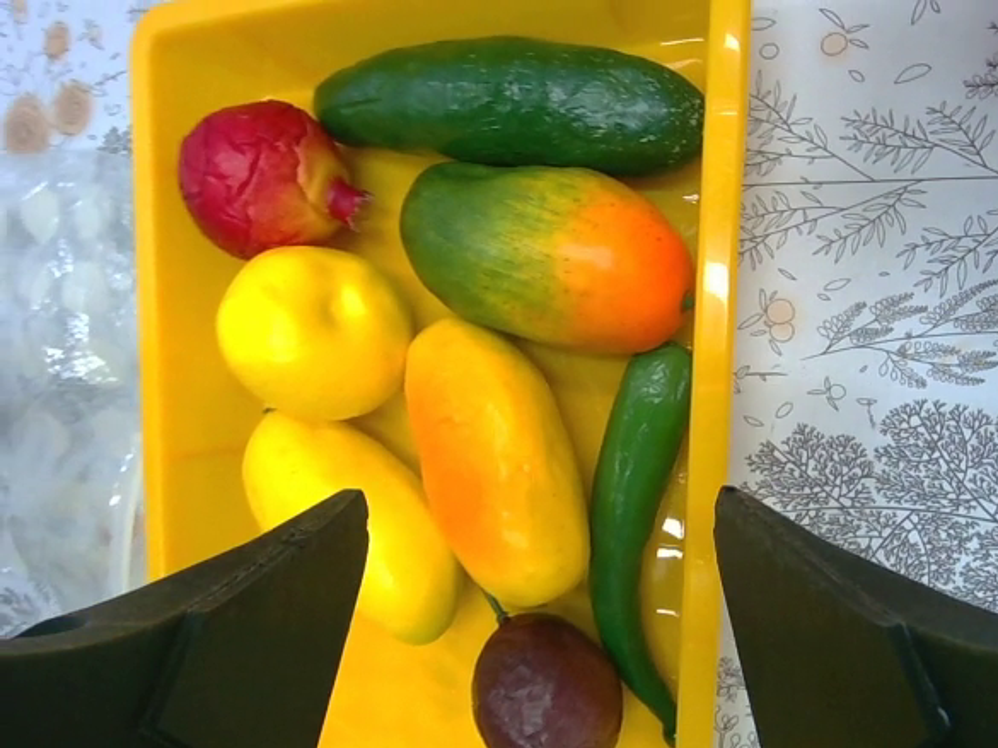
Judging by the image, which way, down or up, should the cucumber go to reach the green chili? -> Down.
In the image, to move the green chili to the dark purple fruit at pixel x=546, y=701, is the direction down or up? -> Down.
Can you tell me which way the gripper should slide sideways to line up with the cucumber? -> Left.
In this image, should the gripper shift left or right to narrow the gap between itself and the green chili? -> Right.
